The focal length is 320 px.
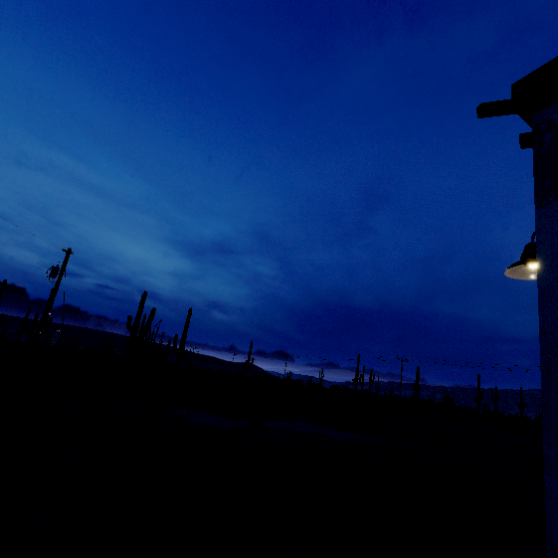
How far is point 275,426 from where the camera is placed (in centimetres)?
1607

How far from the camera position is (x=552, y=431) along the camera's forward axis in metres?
1.60

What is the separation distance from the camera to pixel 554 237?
187 cm

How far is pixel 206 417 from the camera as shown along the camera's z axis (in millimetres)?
15774

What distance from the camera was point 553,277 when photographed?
1.81 metres

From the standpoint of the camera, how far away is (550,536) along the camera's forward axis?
1.48m

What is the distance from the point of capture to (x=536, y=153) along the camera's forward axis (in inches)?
82.8

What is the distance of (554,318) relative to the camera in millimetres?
1744

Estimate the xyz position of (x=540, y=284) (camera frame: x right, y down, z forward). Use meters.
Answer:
(1.54, 0.04, 1.85)

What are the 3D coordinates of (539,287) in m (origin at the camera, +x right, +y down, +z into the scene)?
(1.54, 0.06, 1.85)

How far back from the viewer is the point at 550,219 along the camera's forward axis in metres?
1.91
